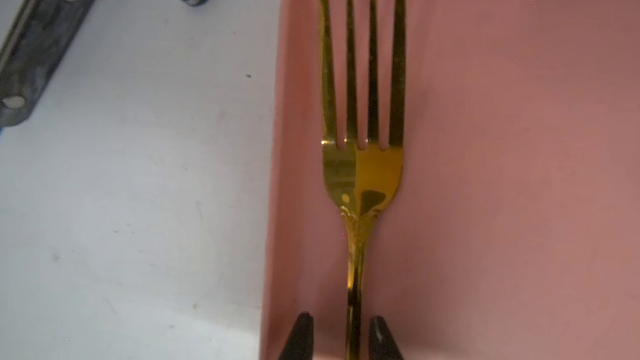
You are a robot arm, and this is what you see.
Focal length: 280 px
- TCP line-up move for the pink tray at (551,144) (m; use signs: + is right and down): [0.064, -0.057]
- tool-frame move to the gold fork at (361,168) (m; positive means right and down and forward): [0.005, -0.049, 0.017]
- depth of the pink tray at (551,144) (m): 0.085
